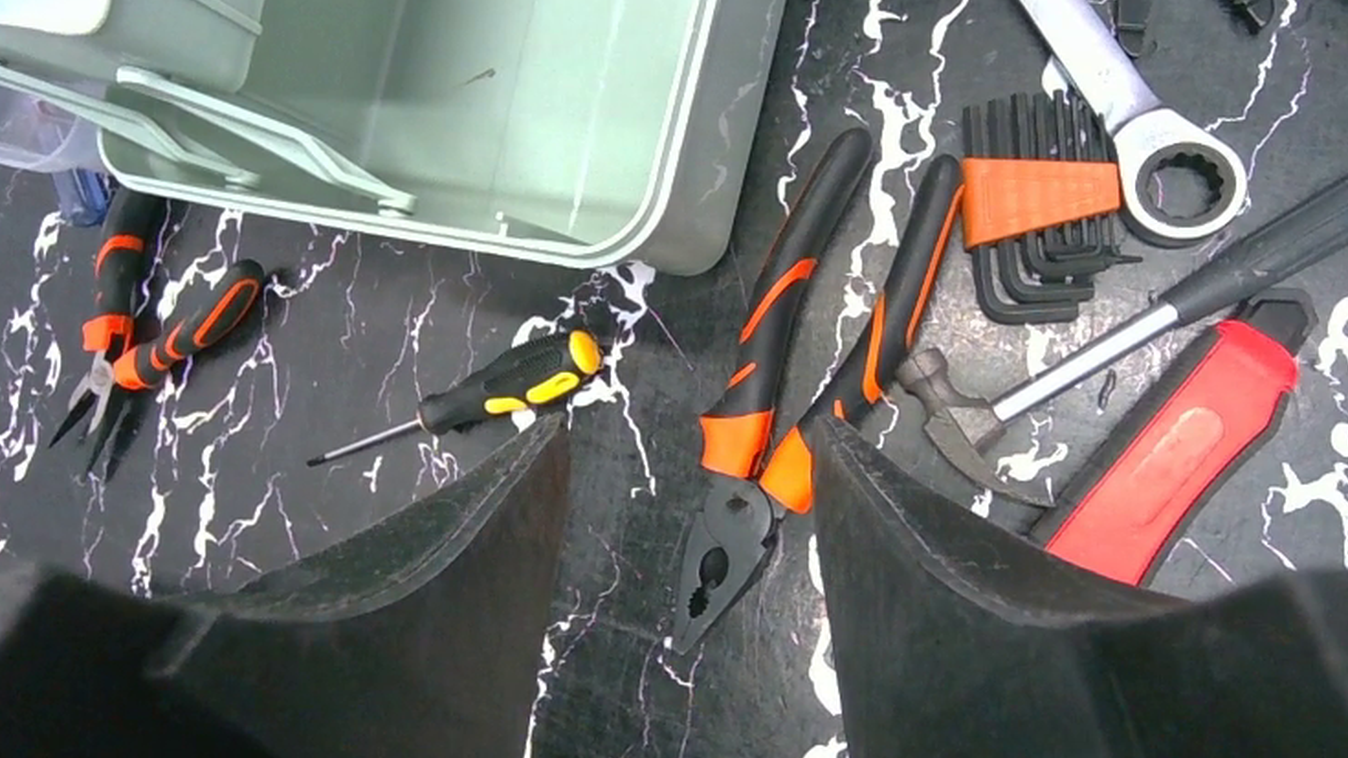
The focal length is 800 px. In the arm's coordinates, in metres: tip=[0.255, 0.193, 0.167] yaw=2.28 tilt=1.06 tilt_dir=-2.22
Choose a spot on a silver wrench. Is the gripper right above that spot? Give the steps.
Silver wrench: at (1161, 140)
Where the gripper would land: (830, 442)
Offset right in the picture ≈ 0.114 m
Offset up in the picture ≈ 0.096 m
Picture right, in the arm's axes = (cos(yaw), sin(yaw)) = (cos(2.28), sin(2.28)) = (-0.651, 0.759)
Picture up, in the arm's axes = (-sin(yaw), cos(yaw)) = (-0.759, -0.651)
Move = offset right × picture right + offset up × picture up = 0.114 × (-0.651, 0.759) + 0.096 × (-0.759, -0.651) = (-0.147, 0.024) m
Target = tip + move = (0.255, 0.193) + (-0.147, 0.024) = (0.108, 0.217) m
Length of the move = √((-0.147)² + 0.024²) = 0.149 m
Lined up (within 0.02 m)? 0.149 ≥ 0.02, so no
